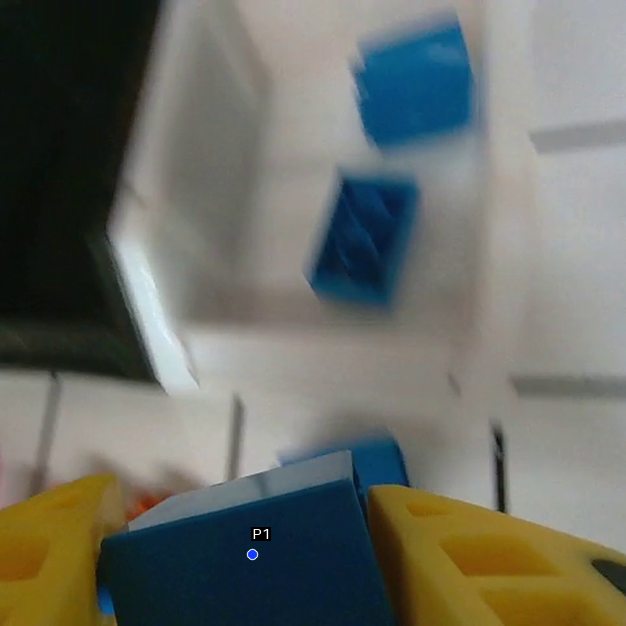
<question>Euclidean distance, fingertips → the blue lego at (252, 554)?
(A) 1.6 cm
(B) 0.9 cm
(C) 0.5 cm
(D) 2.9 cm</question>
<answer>(D)</answer>
